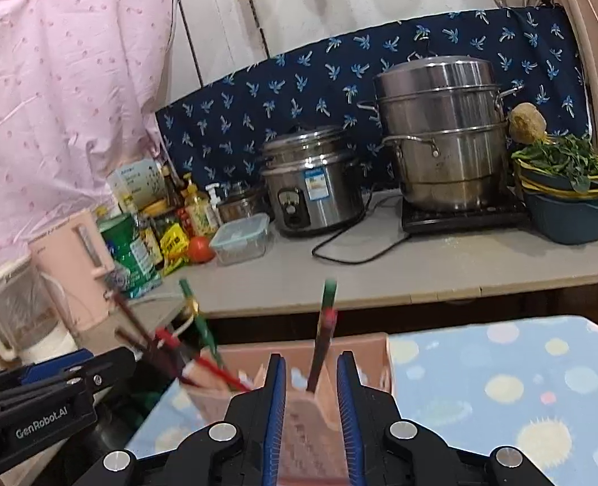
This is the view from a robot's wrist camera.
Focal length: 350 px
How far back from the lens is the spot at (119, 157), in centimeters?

106.9 centimeters from the camera.

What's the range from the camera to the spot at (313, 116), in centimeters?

Its depth is about 104.0 centimeters.

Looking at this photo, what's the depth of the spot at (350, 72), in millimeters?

That's 944 millimeters.

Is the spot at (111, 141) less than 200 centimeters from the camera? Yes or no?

yes

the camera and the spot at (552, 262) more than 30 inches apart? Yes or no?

no

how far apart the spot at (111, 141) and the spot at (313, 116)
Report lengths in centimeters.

That's roughly 66.9 centimeters.

